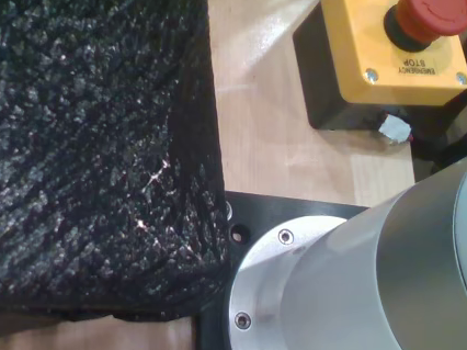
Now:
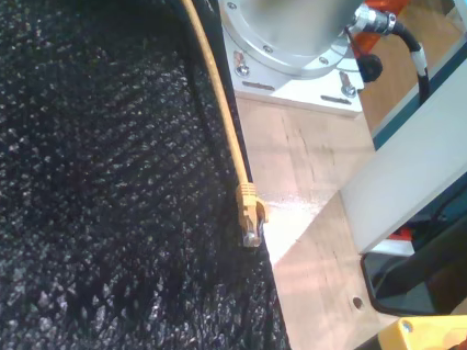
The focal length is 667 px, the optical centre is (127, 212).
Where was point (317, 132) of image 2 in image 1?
out of view
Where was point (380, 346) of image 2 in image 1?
[322, 10]
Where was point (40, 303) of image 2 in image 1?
out of view
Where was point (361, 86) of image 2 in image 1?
out of view
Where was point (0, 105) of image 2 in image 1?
out of view
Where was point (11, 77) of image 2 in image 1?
out of view
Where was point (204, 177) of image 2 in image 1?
out of view
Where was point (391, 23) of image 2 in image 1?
out of view
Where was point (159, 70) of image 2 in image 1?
out of view
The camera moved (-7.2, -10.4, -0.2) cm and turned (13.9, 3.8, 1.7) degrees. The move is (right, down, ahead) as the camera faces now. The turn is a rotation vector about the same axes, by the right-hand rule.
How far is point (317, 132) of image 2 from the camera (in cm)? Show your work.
Match in image 1: out of view, so can't triangulate
Estimated depth ≈ 55.9 cm
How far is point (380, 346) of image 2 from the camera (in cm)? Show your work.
Match in image 1: (322, 10)
Lens distortion: small
With the camera's turn undone = (322, 10) rotated by (-13.9, -3.8, -1.7) degrees = (264, 175)
Disparity in y = 175 - 346 = -171 px
Pixels from centre = 175 - 212 = -37 px
Depth = (focal length × move down - pixels from centre × move ahead) / disparity = (667 × (-10.4) - (-37) × (-0.2)) / (-171) = (-6936.8 - 7.4) / (-171) = -6944.2 / (-171) = 40.6 cm
